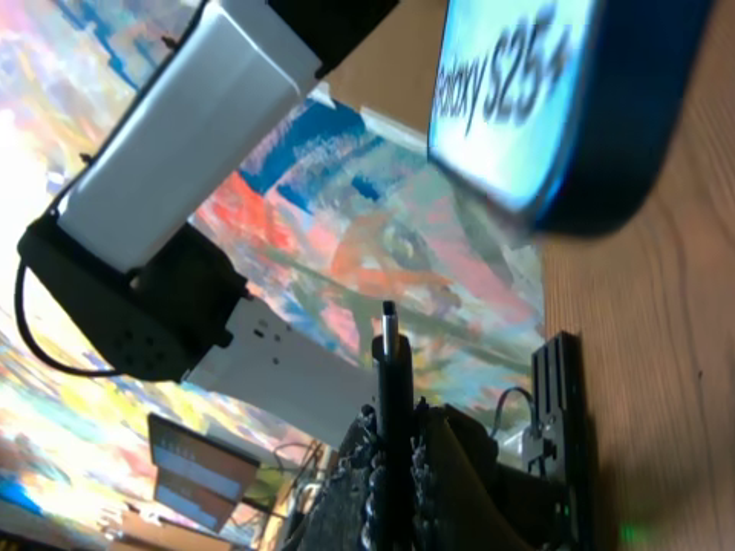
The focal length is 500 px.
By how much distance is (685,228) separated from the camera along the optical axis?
464 millimetres

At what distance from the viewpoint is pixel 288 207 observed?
1048mm

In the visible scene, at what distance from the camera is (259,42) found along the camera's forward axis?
20.6 centimetres

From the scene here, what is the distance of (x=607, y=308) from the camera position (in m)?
0.534

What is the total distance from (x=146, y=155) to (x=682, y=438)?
417mm

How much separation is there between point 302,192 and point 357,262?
207mm

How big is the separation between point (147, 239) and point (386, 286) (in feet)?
2.931

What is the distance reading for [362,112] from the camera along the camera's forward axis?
2.739 ft

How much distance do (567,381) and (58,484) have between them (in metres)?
3.361

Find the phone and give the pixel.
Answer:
(559,106)

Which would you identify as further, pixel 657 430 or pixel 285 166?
pixel 285 166

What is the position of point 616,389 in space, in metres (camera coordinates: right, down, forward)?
(0.239, 0.109, 0.467)

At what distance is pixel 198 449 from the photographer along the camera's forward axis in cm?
158.2

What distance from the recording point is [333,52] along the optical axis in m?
0.209

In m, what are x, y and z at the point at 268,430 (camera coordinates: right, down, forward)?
(-0.349, 0.551, 1.774)

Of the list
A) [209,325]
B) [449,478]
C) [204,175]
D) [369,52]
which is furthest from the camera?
[369,52]

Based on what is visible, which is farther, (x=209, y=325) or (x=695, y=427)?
(x=695, y=427)

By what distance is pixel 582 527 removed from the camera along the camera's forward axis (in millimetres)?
415
